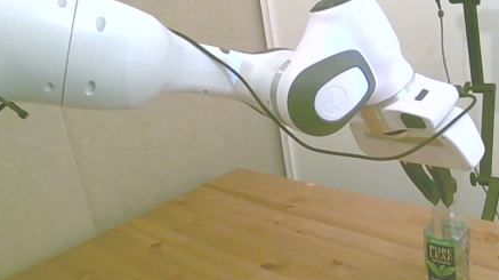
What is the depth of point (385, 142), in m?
0.630
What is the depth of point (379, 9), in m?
0.513
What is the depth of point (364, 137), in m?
0.660
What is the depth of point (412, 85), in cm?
54.5
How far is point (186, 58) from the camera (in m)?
0.516
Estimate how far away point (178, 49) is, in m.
0.494
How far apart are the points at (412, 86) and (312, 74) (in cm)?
14.0
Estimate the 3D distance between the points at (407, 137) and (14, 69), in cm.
44.0
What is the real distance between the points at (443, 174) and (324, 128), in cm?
20.8
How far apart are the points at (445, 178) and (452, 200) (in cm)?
4.6
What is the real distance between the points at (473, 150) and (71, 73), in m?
0.430
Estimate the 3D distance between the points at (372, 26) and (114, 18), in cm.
26.8
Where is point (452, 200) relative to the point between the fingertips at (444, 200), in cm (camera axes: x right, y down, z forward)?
0.3, -0.5, -2.6
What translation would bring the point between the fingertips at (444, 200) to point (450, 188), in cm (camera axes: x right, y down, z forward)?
-0.4, -2.4, -3.7
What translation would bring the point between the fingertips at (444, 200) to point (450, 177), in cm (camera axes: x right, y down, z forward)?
-0.5, -3.9, -4.3
